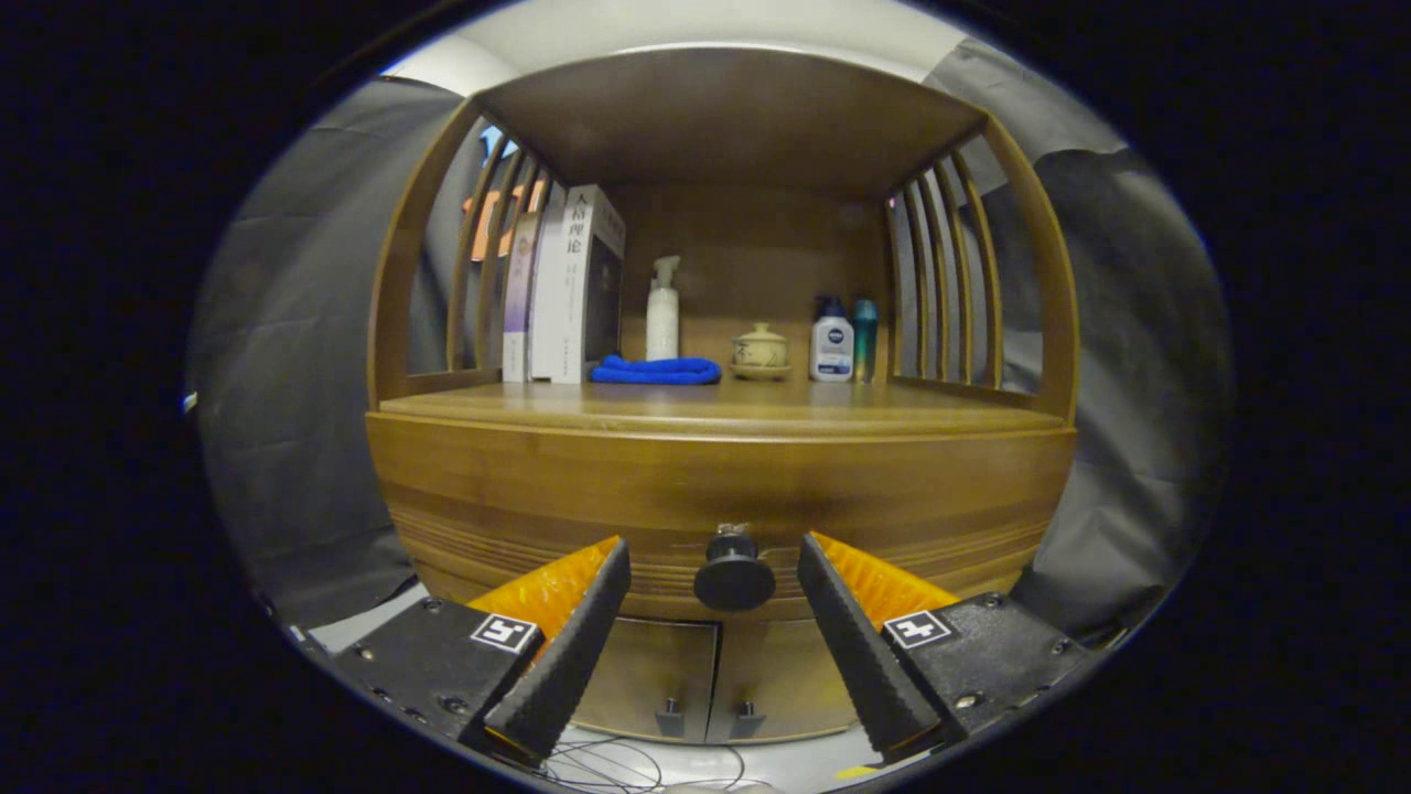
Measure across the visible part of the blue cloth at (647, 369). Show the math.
Physical size: about 13.5 cm
Endpoints: (596, 368), (720, 372)
Size in pixels = sqrt((720 - 596)^2 + (372 - 368)^2) = 124 px
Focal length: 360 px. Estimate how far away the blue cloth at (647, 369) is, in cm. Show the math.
Distance from the camera = focal length * physical size / size in pixels = 360 * 13.5 / 124 = 39.2 cm
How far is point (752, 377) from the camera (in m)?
0.450
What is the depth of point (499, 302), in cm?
33.5
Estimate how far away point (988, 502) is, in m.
0.170
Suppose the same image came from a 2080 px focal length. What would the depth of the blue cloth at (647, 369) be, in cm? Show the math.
Distance from the camera = focal length * physical size / size in pixels = 2080 * 13.5 / 124 = 226.5 cm
